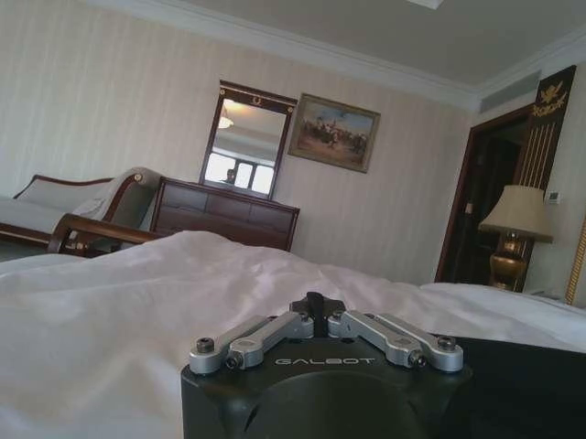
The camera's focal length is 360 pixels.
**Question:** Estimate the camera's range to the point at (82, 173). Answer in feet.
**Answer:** 10.8

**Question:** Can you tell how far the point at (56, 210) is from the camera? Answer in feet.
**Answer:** 9.6

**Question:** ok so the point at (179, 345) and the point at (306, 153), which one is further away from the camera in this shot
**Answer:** point at (306, 153)

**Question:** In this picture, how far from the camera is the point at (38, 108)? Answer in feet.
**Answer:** 10.6

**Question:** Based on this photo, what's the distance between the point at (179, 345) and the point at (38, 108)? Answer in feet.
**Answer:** 12.4

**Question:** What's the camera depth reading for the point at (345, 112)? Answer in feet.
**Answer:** 11.6

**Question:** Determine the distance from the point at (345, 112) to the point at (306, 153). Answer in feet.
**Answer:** 1.8

